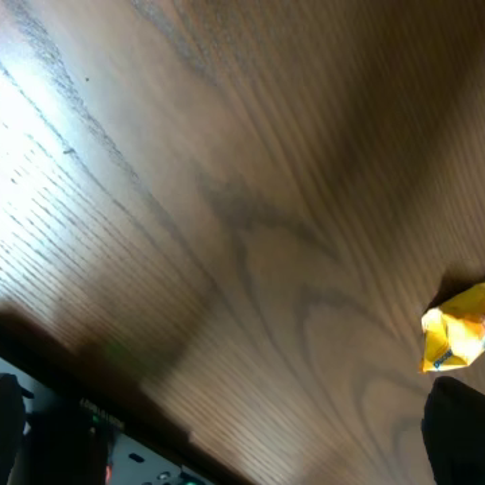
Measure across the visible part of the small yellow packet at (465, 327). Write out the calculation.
True size ~ 4.6 cm
Edges: (450, 299), (480, 355)
Size in pixels = sqrt((480 - 450)**2 + (355 - 299)**2) = 64 px
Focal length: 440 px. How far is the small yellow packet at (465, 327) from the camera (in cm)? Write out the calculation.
Distance = focal length * true size / size in pixels = 440 * 4.6 / 64 = 31.6 cm
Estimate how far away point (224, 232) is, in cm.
27.8
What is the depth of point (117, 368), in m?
0.324
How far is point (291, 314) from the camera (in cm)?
32.6
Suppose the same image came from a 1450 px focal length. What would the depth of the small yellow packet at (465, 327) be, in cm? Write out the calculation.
Distance = focal length * true size / size in pixels = 1450 * 4.6 / 64 = 104.2 cm
